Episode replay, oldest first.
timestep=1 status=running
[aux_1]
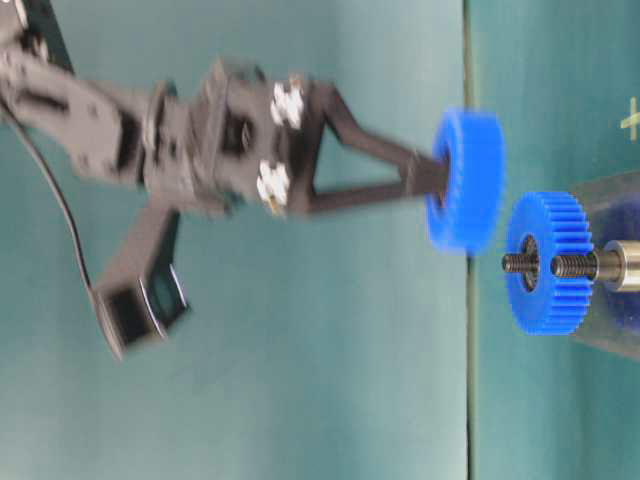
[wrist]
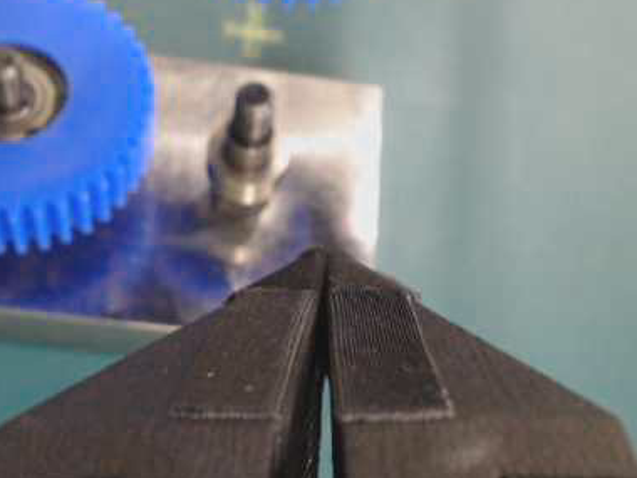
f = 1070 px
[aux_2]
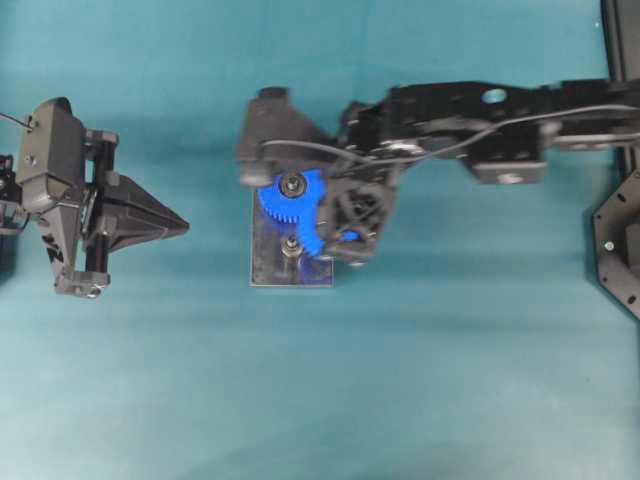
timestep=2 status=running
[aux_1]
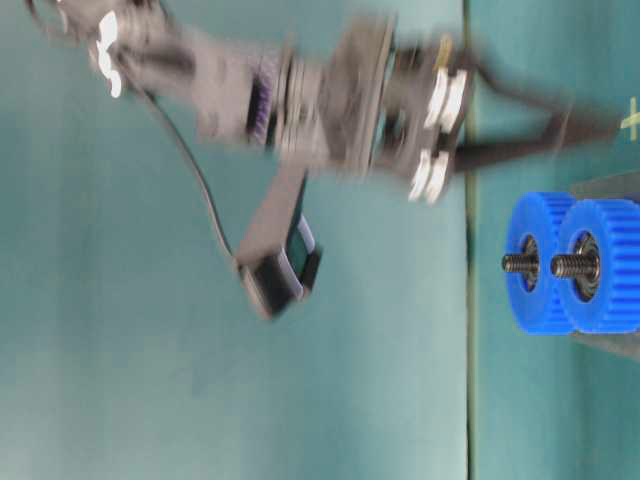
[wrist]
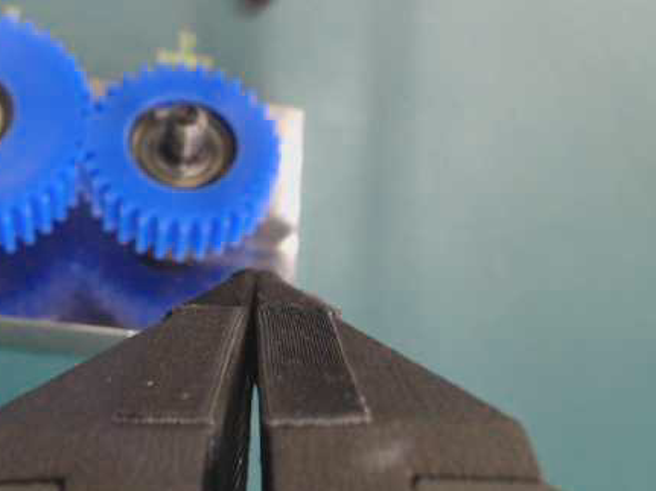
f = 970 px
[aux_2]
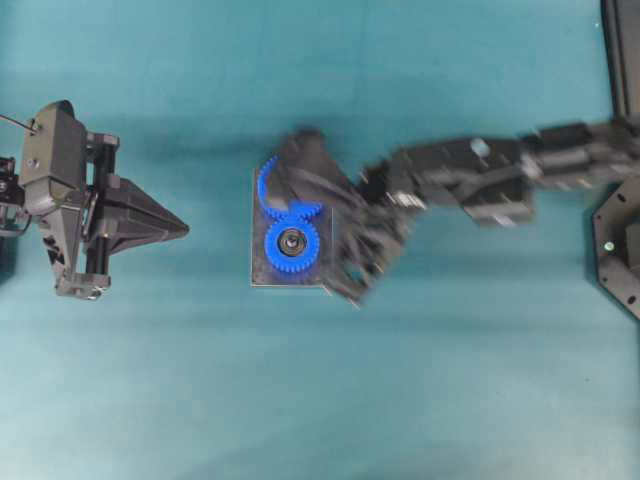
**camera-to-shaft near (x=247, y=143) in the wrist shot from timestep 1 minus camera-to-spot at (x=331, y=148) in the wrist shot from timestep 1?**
-5.2 centimeters, approximately.

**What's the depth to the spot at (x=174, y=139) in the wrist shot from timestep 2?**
28.9 centimeters.

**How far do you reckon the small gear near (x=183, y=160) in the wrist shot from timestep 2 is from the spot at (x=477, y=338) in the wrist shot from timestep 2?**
I get 13.4 centimeters.

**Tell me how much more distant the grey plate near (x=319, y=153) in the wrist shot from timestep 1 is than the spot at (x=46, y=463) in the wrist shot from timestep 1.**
The grey plate near (x=319, y=153) in the wrist shot from timestep 1 is farther by 26.8 centimeters.

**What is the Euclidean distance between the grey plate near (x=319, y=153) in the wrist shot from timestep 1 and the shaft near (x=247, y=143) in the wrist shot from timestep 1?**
~5.4 centimeters

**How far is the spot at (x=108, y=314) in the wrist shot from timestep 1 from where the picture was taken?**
Depth: 31.8 centimeters.

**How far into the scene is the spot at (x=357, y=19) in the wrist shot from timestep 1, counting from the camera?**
Depth: 41.0 centimeters.

